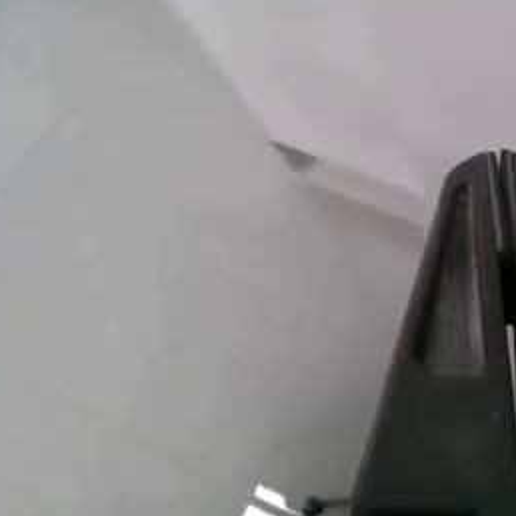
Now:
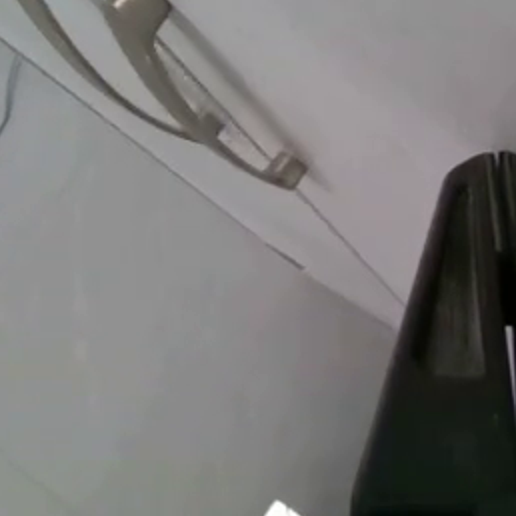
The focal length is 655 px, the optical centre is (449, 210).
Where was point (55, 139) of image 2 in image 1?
[36, 92]
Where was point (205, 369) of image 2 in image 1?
[221, 277]
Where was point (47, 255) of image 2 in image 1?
[45, 198]
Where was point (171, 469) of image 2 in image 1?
[199, 371]
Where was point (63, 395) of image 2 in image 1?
[81, 322]
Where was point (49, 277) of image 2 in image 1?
[50, 218]
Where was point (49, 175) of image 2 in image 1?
[35, 126]
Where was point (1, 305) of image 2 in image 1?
[3, 250]
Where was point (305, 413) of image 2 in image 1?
[322, 301]
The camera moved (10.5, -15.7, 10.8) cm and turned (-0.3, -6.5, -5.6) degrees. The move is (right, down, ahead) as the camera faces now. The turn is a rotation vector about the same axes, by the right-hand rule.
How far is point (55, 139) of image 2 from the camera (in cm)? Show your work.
In image 1: (36, 92)
Lens distortion: small
Without the rotation = (36, 92) rotated by (0.3, 6.5, 5.6) degrees = (145, 62)
Disparity in x = 145 − 55 = 90 px
Pixels from centre = 145 − 449 = -304 px
Depth = (focal length × move right − pixels from centre × move ahead) / disparity = (655 × 10.5 − (-304) × 10.8) / 90 = (6877.5 − (-3283.2)) / 90 = 10160.7 / 90 = 112.9 cm
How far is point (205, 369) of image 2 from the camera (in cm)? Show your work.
In image 1: (221, 277)
Lens distortion: small
Without the rotation = (221, 277) rotated by (0.3, 6.5, 5.6) degrees = (296, 253)
Disparity in y = 253 − 369 = -116 px
Pixels from centre = 253 − 210 = 43 px
Depth = (focal length × move down − pixels from centre × move ahead) / disparity = (655 × (-15.7) − 43 × 10.8) / (-116) = (-10283.5 − 464.4) / (-116) = -10747.9 / (-116) = 92.7 cm
